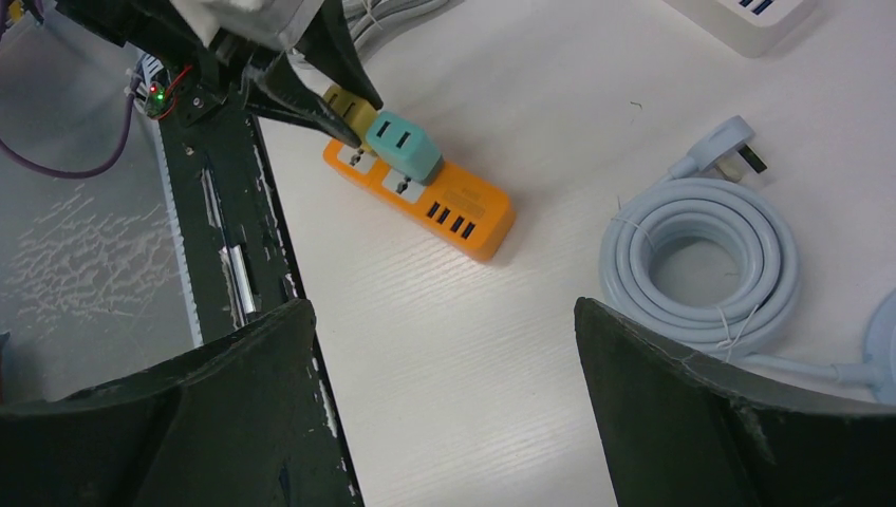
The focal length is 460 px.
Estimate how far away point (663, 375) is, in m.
0.088
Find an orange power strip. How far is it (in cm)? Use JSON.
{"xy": [459, 206], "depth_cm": 32.2}
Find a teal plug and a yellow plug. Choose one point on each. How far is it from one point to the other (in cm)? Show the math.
Teal plug: at (399, 142), depth ≈ 29.9 cm
Yellow plug: at (353, 108), depth ≈ 31.7 cm
Difference in the image plane ≈ 4.4 cm
Depth difference = 31.7 − 29.9 = 1.8 cm
Distance = √(difference in the image plane² + depth difference²) = √(4.4² + 1.8²) = 4.8 cm
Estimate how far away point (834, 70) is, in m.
0.283
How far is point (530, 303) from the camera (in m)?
0.327
